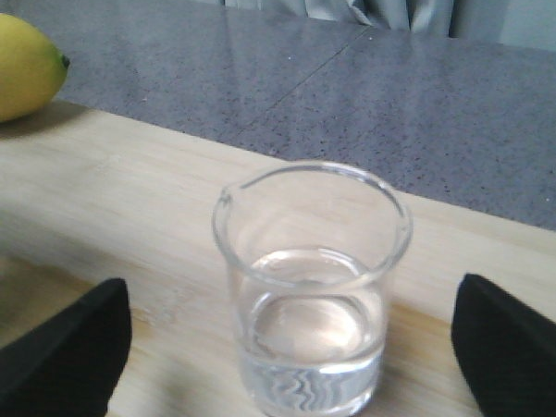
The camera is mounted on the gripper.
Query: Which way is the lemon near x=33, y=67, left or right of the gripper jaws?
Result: Left
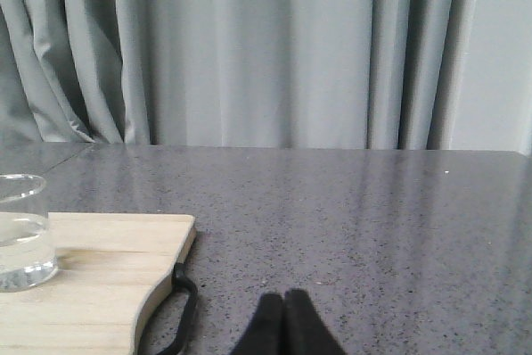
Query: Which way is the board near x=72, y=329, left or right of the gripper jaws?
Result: Left
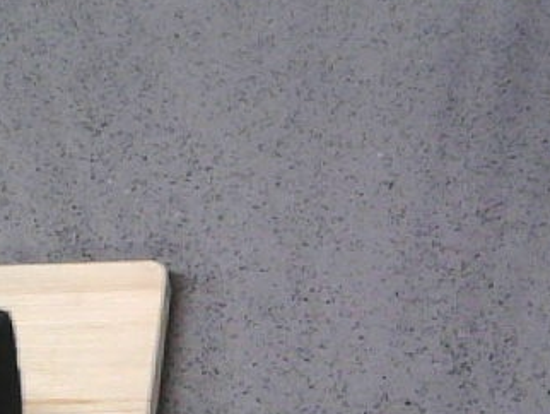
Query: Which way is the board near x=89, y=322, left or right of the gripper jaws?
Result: Left
